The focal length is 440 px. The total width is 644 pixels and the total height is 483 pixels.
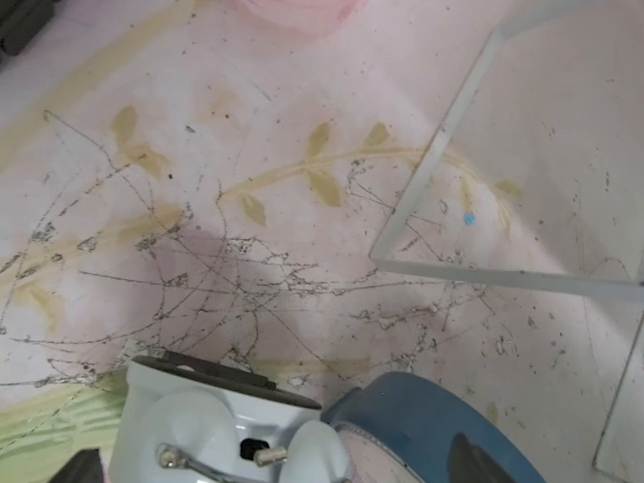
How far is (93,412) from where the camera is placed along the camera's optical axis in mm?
210

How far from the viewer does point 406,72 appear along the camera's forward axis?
1.005ft

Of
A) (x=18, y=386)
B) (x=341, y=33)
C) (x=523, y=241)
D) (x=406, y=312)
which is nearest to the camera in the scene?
(x=18, y=386)

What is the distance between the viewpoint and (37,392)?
0.647 ft

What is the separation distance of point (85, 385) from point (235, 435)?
0.338 ft

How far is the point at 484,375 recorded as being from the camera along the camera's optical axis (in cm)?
34.4

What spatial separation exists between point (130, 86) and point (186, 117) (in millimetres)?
31

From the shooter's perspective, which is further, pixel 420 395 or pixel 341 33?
pixel 341 33

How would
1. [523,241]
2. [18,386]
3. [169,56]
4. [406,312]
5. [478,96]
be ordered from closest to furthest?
[18,386], [169,56], [406,312], [478,96], [523,241]

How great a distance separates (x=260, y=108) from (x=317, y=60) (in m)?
0.050

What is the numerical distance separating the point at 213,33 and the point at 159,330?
155 millimetres

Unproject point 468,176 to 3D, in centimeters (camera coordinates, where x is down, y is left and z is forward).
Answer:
(-4.5, -10.4, 33.5)

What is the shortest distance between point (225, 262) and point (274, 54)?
118mm

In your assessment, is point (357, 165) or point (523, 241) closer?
point (357, 165)

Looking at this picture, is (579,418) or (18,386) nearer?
(18,386)

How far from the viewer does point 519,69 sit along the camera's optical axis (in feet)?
1.193

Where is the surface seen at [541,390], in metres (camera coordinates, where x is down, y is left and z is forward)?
(0.109, -0.171, 0.375)

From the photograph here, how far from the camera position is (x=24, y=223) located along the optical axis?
194mm

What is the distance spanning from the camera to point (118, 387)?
8.48 inches

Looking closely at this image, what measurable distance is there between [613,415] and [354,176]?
323mm

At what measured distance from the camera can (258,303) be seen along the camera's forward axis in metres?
0.253

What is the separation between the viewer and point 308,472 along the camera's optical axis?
15.8 centimetres

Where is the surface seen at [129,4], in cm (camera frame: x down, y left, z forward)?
(-11.5, 10.0, 21.6)
